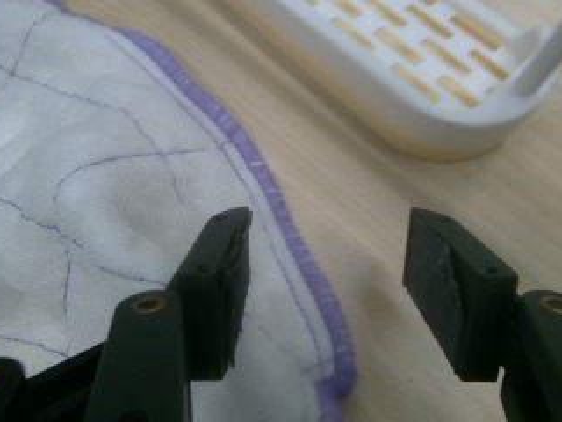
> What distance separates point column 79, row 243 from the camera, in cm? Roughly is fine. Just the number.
11
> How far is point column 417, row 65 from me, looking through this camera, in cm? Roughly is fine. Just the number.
14
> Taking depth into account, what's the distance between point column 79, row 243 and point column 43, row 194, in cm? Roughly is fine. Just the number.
2
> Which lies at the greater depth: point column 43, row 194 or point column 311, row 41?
point column 311, row 41
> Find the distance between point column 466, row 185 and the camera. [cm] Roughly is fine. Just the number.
14
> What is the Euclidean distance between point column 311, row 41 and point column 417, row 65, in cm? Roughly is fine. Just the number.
4
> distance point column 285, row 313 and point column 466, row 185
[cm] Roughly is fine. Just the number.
8
